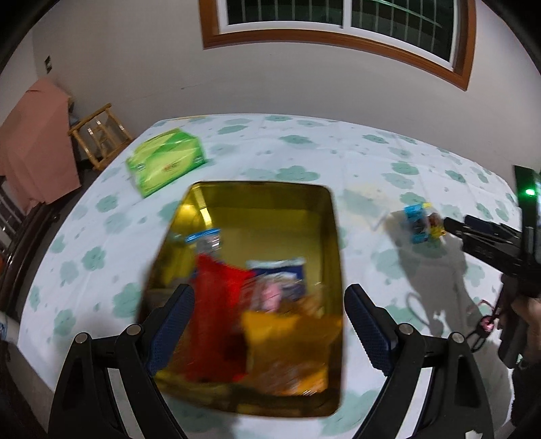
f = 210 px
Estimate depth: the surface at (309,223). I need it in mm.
Approximately 265 millimeters.
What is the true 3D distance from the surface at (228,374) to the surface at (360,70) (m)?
The distance is about 1.242 meters.
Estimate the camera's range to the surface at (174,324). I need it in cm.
Close to 8.1 centimeters.
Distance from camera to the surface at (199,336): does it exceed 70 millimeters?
yep
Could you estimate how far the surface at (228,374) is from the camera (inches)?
About 5.4 inches from the camera.
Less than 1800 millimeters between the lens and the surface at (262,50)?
yep
